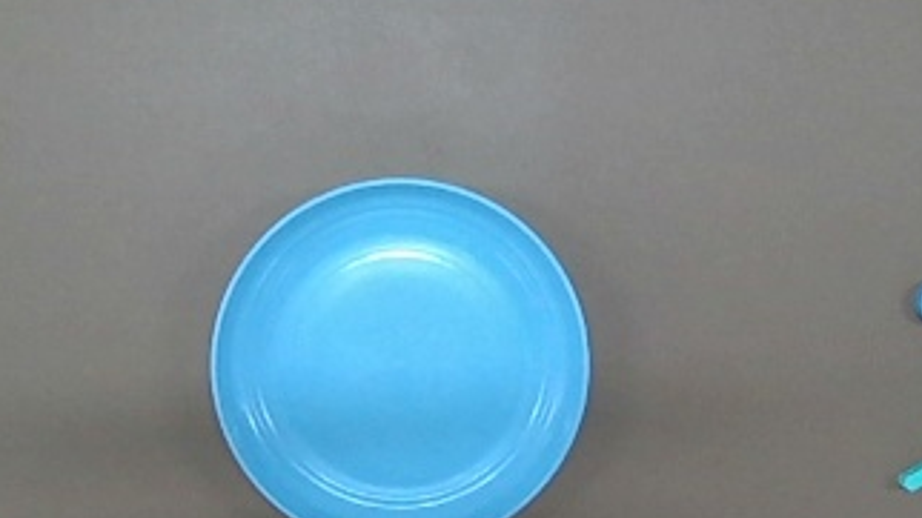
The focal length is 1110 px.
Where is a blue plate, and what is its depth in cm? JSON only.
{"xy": [399, 336], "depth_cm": 59.8}
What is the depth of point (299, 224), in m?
0.577
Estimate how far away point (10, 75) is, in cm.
58.4
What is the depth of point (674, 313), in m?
0.607
